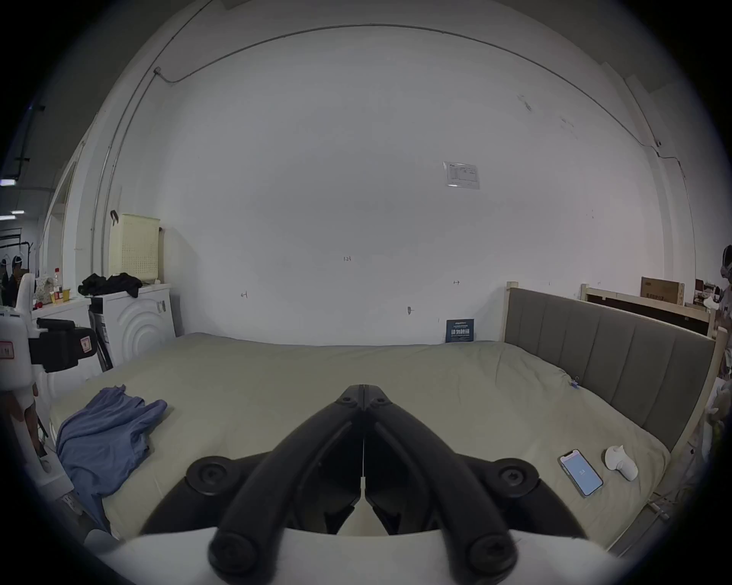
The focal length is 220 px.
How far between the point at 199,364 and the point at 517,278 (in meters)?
1.78

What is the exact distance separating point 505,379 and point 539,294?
45.9 centimetres

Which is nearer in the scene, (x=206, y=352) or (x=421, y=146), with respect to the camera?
(x=206, y=352)

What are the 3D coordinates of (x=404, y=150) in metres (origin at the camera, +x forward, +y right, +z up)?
(1.070, 0.221, 0.829)

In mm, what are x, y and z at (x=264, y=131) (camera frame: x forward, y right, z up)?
(1061, -667, 1065)

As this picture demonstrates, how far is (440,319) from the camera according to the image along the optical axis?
118.0 centimetres

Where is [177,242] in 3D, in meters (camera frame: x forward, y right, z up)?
(1.158, -1.378, 0.370)

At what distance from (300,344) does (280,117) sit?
4.848 feet

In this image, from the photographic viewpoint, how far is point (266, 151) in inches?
42.55

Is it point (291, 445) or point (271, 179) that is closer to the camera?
point (291, 445)

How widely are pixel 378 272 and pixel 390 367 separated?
0.52 m

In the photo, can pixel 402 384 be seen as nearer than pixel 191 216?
Yes

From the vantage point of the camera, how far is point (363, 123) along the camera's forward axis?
105.1 cm

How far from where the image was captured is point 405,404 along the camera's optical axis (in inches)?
23.58

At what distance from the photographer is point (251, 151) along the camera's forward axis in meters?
1.08

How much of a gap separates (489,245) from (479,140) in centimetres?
70.1

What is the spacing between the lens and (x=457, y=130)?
1039mm

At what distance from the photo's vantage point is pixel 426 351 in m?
1.02

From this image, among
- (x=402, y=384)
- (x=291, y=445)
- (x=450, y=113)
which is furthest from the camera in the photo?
(x=450, y=113)

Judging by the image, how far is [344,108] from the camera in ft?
3.40

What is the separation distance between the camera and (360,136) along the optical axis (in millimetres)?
1064

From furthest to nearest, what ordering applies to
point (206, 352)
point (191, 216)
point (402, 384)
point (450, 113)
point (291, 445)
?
point (191, 216)
point (450, 113)
point (206, 352)
point (402, 384)
point (291, 445)

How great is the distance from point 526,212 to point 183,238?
7.692 ft
